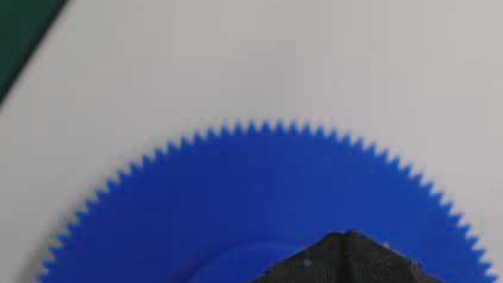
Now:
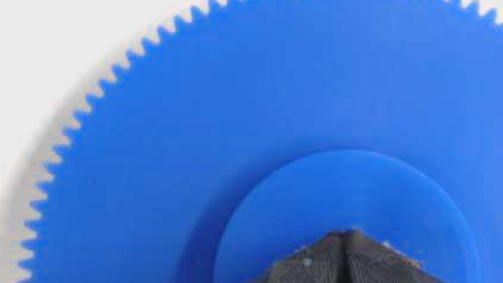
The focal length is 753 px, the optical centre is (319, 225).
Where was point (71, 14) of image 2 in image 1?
[58, 180]
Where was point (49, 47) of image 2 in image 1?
[42, 202]
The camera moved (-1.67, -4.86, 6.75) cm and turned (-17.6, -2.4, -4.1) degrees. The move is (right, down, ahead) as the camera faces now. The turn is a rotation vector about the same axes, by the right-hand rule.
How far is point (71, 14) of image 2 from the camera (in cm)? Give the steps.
Same point in image 1: (58, 180)
Lens distortion: small
Without the rotation = (58, 180) rotated by (17.6, 2.4, 4.1) degrees = (88, -81)
Shift in y = -81 - 14 = -95 px
Pixels from centre = -81 - 225 = -306 px
Depth = (focal length × move down - pixels from centre × move ahead) / shift = (753 × (-4.86) - (-306) × 6.75) / (-95) = (-3659.58 - (-2065.5)) / (-95) = -1594.08 / (-95) = 16.8 cm
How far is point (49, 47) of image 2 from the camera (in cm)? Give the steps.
Same point in image 1: (42, 202)
Lens distortion: small
Without the rotation = (42, 202) rotated by (17.6, 2.4, 4.1) degrees = (72, -57)
Shift in y = -57 - 47 = -104 px
Pixels from centre = -57 - 225 = -282 px
Depth = (focal length × move down - pixels from centre × move ahead) / shift = (753 × (-4.86) - (-282) × 6.75) / (-104) = (-3659.58 - (-1903.5)) / (-104) = -1756.08 / (-104) = 16.9 cm
